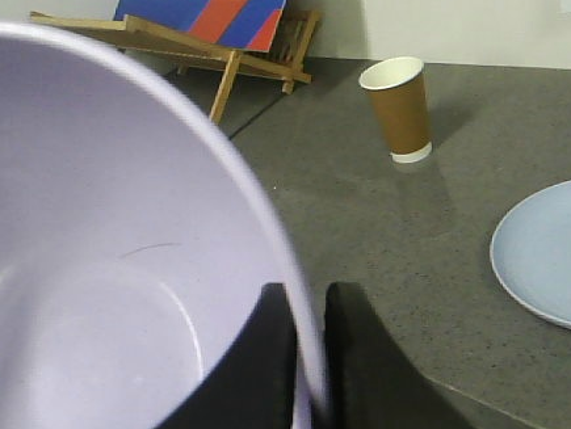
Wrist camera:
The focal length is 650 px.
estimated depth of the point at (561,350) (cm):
59.8
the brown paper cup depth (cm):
87.6
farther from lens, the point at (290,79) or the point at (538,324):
point at (290,79)
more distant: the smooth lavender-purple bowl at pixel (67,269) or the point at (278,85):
point at (278,85)
